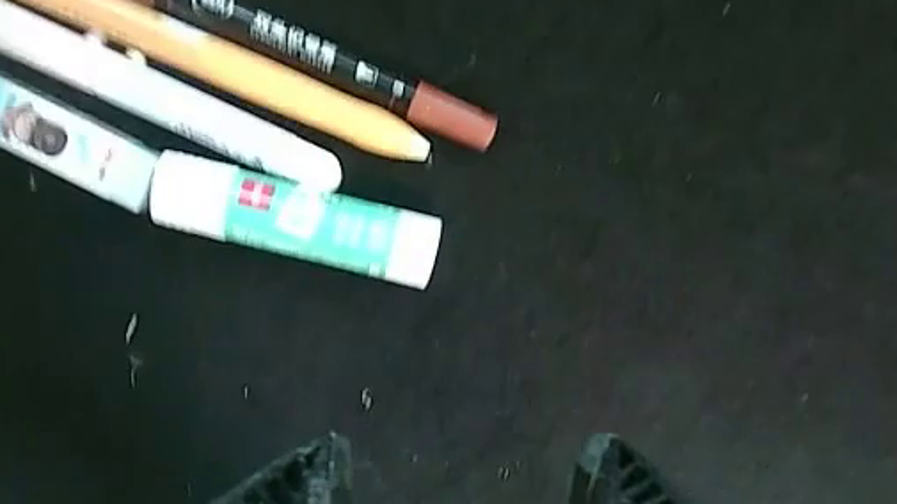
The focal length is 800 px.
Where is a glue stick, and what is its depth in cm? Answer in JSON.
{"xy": [295, 217], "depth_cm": 22.6}
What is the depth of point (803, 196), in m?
0.25
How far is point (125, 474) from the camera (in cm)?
25.8
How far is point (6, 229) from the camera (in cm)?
24.0
